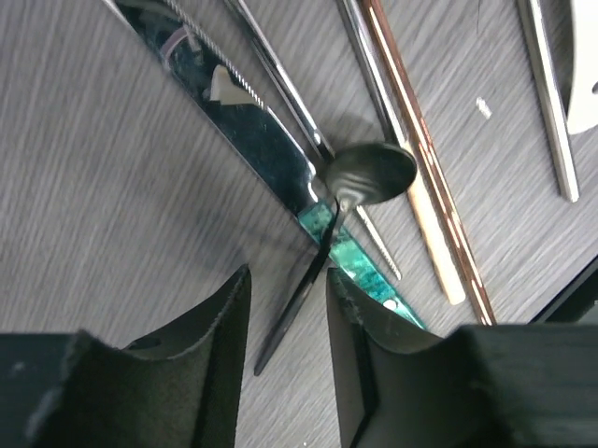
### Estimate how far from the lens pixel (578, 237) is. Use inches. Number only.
6.4

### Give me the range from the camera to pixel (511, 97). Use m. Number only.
0.132

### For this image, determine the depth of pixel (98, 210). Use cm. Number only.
13.3

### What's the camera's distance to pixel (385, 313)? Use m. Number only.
0.094

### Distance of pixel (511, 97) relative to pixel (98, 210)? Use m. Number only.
0.156

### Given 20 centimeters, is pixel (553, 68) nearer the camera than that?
Yes

